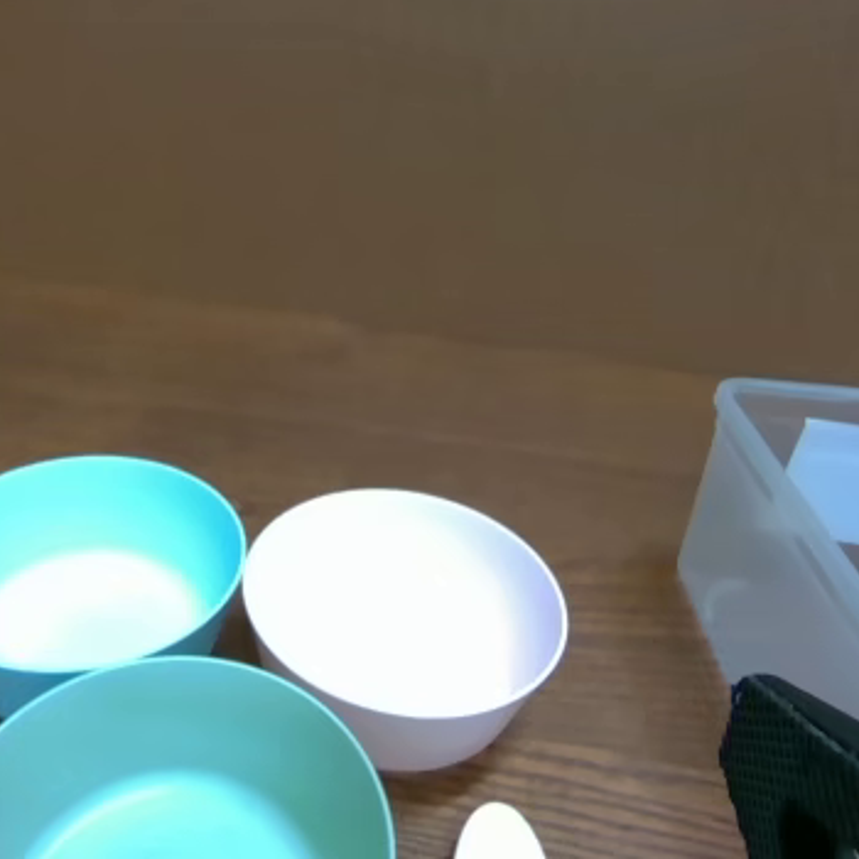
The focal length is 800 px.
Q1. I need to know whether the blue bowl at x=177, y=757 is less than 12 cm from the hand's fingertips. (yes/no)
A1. No.

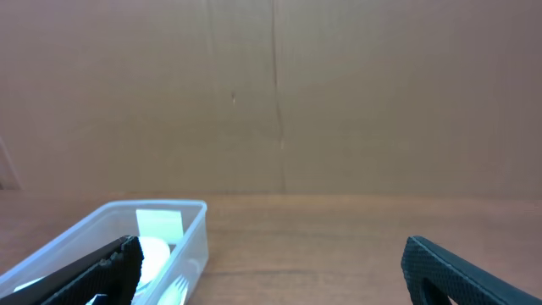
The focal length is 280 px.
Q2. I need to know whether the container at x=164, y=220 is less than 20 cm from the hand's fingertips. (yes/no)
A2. No.

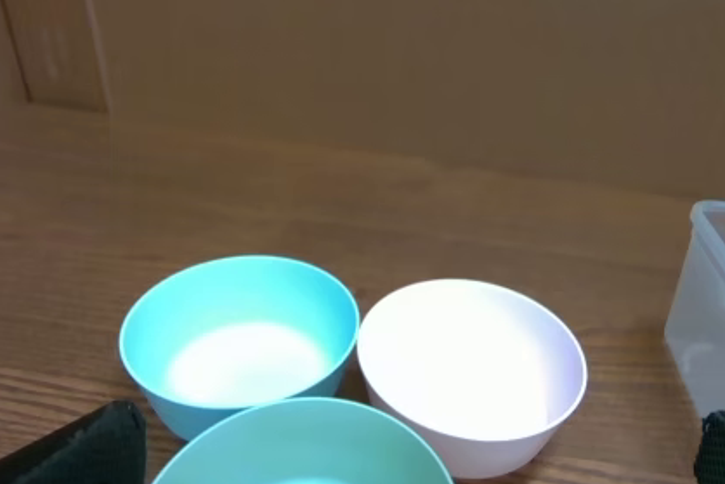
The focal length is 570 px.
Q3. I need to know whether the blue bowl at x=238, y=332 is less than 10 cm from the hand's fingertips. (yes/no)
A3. No.

